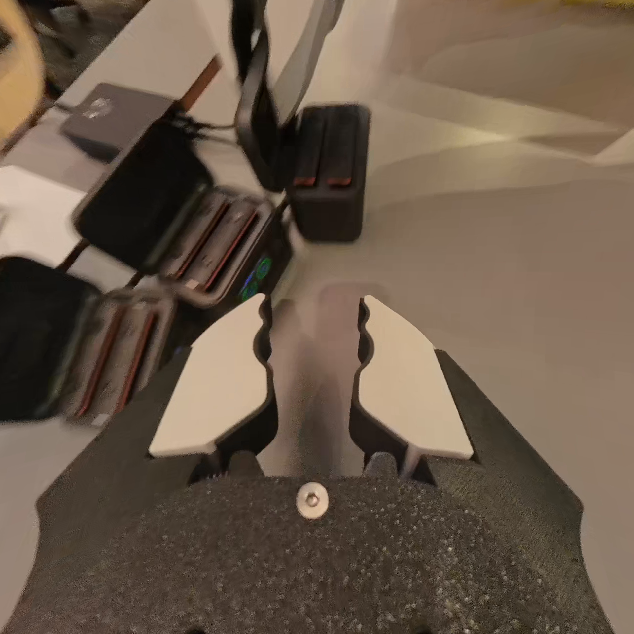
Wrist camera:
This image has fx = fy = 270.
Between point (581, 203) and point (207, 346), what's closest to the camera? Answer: Point (207, 346) is nearer.
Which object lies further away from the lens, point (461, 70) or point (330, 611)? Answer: Probably point (461, 70).
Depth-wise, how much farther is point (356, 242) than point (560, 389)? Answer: Roughly 4.7 centimetres farther from the camera.
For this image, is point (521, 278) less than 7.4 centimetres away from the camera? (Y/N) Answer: N
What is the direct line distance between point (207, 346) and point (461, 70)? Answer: Somewhere around 31.1 centimetres.
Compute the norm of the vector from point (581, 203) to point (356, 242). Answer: 15.1 centimetres
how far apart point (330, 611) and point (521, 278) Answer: That's roughly 19.5 centimetres.
